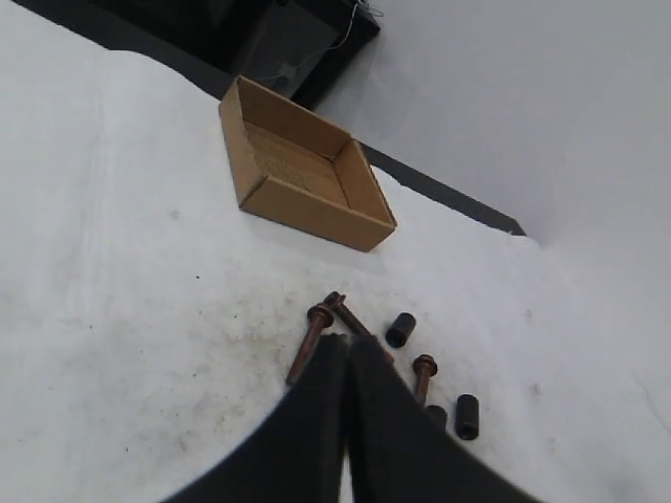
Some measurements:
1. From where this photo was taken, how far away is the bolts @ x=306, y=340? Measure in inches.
approximately 14.3 in
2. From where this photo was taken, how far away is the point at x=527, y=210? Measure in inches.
approximately 35.9 in
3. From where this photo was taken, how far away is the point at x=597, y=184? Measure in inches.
approximately 32.2 in
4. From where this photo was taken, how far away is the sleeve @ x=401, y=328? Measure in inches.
approximately 17.0 in
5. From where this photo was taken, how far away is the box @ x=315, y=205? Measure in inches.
approximately 17.4 in
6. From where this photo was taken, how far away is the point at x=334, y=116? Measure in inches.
approximately 57.8 in
